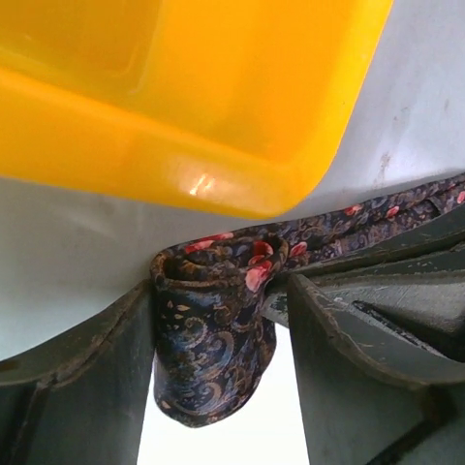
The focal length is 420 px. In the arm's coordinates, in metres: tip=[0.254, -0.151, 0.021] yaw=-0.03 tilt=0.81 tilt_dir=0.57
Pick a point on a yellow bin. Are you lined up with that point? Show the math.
Yellow bin: pixel (173, 102)
Going straight down, the gripper lands at: (187, 264)
Gap right in the picture ≈ -0.017 m
Gap up in the picture ≈ 0.065 m
Picture right, in the arm's axes = (cos(yaw), sin(yaw)) = (cos(-0.03), sin(-0.03)) = (1.000, -0.030)
Picture up, in the arm's axes = (-sin(yaw), cos(yaw)) = (0.030, 1.000)
Move = gap right * picture right + gap up * picture up = -0.017 * (1.000, -0.030) + 0.065 * (0.030, 1.000) = (-0.015, 0.066) m
Goal = tip + move = (0.254, -0.151) + (-0.015, 0.066) = (0.239, -0.085) m
Distance to move = sqrt((-0.015)^2 + 0.066^2) = 0.068 m
Lined up (within 0.02 m)? 0.068 >= 0.02, so no
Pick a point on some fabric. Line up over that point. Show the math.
Fabric: pixel (213, 271)
Going straight down, the gripper lands at: (187, 264)
Gap right in the picture ≈ -0.006 m, after correcting for the viewing angle (in raw pixels, the point is right of the landing spot)
Gap up in the picture ≈ 0.010 m
Picture right, in the arm's axes = (cos(yaw), sin(yaw)) = (cos(-0.03), sin(-0.03)) = (1.000, -0.030)
Picture up, in the arm's axes = (-sin(yaw), cos(yaw)) = (0.030, 1.000)
Move = gap right * picture right + gap up * picture up = -0.006 * (1.000, -0.030) + 0.010 * (0.030, 1.000) = (-0.006, 0.010) m
Goal = tip + move = (0.254, -0.151) + (-0.006, 0.010) = (0.248, -0.141) m
Distance to move = sqrt((-0.006)^2 + 0.010^2) = 0.012 m
Lined up before the move (within 0.02 m)? 0.012 < 0.02, so yes
